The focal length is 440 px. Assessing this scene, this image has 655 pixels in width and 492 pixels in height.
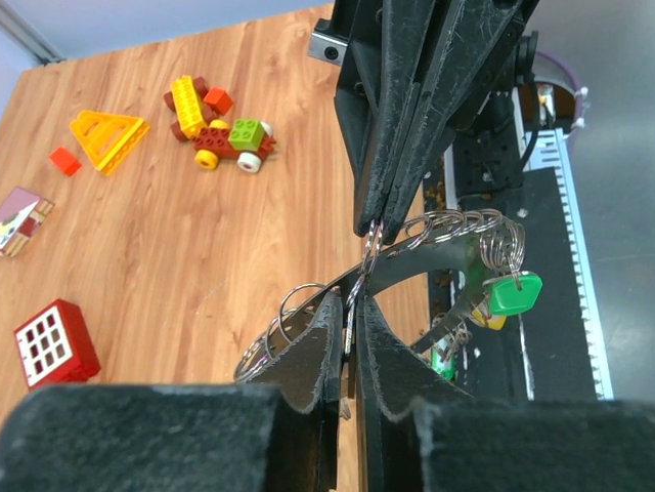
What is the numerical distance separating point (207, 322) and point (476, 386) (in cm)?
29.0

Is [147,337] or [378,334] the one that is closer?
[378,334]

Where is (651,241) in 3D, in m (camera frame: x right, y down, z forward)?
(0.303, -0.004, 0.392)

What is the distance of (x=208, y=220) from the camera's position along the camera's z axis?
55.6cm

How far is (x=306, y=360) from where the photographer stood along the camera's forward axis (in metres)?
0.09

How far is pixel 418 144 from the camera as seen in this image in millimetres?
133

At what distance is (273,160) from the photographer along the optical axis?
0.57 meters

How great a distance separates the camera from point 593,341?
37.2 centimetres

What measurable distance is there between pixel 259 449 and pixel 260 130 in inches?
21.24

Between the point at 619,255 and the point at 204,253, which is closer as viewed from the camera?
the point at 619,255

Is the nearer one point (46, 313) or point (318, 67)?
point (46, 313)

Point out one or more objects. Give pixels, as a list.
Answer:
- green-headed key (513,295)
- keyring (438,220)

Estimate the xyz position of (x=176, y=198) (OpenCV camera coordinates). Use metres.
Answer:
(-0.195, -0.062, 0.587)

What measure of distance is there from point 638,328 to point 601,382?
59 mm

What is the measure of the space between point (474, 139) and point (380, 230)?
39.1 centimetres

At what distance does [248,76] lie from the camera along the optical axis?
25.57 inches

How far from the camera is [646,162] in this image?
1.394ft

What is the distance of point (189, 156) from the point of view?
61.2 cm
